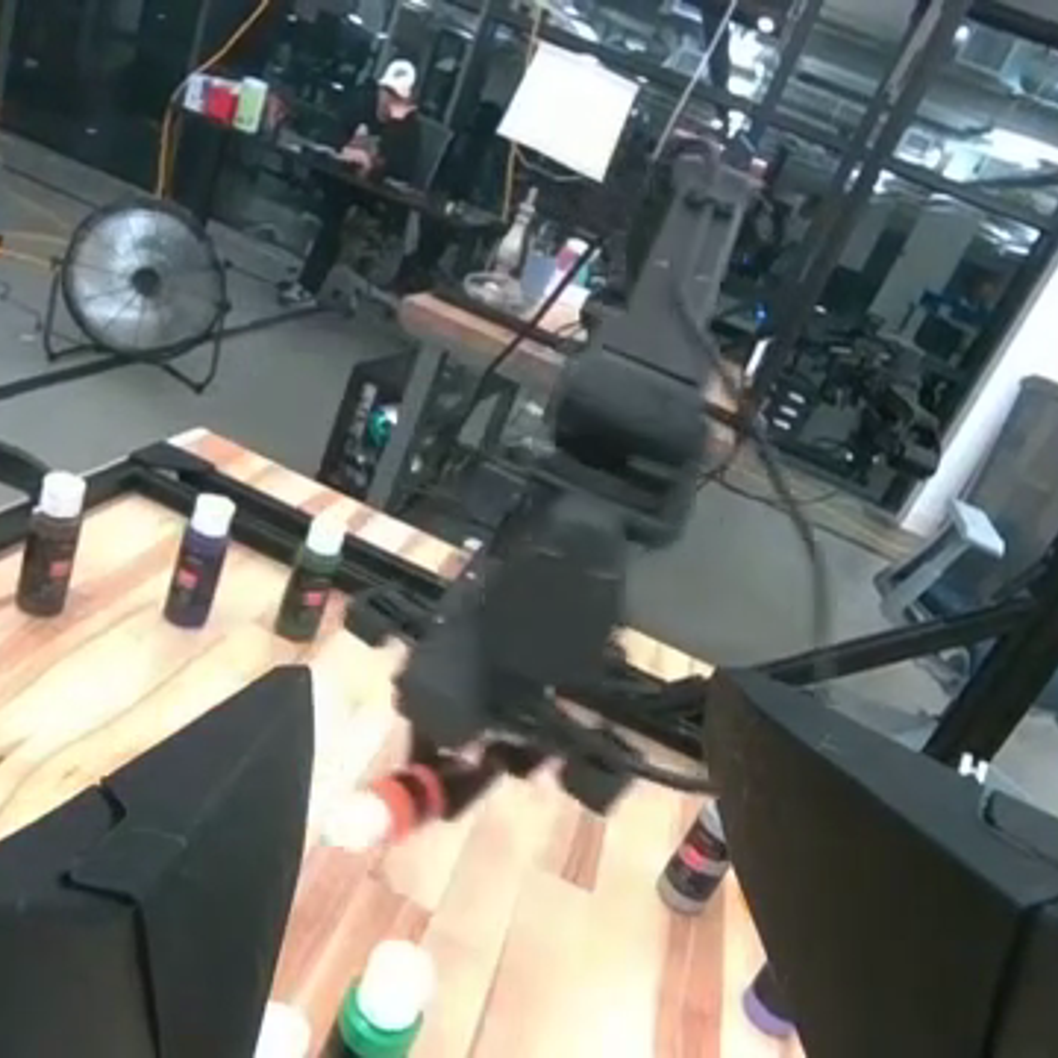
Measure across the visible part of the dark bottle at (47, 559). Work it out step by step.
True size ≈ 10.3 cm
Opposite edges: (36, 616), (65, 475)
Size in the image = sqrt((65 - 36)^2 + (616 - 475)^2) = 144 px
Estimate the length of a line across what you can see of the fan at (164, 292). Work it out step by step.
True size ≈ 55.6 cm
Opposite edges: (61, 269), (227, 306)
Size in the image = sqrt((227 - 61)^2 + (306 - 269)^2) = 170 px
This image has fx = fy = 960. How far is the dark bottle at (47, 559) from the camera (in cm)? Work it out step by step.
Distance from the camera = focal length * true size / size in the image = 960 * 10.3 / 144 = 68.7 cm
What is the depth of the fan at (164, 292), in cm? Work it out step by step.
Distance from the camera = focal length * true size / size in the image = 960 * 55.6 / 170 = 314.0 cm
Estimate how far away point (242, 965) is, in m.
0.08
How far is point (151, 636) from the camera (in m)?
0.69
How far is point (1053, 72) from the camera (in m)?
3.71
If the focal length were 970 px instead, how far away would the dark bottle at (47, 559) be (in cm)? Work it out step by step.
Distance from the camera = focal length * true size / size in the image = 970 * 10.3 / 144 = 69.4 cm
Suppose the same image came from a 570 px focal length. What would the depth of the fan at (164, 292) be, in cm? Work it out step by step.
Distance from the camera = focal length * true size / size in the image = 570 * 55.6 / 170 = 186.4 cm
